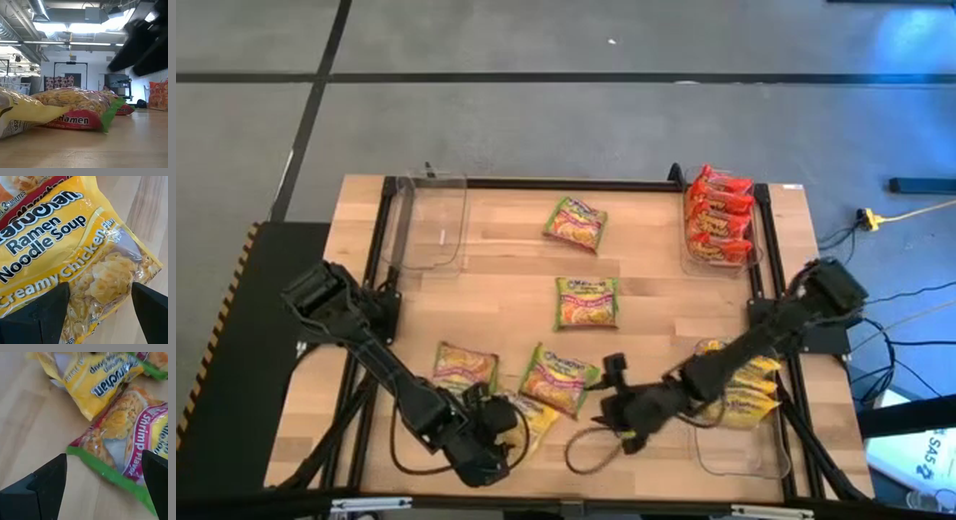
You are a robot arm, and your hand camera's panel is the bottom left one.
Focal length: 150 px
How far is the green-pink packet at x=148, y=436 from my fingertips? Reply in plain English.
Looks like 67 mm.
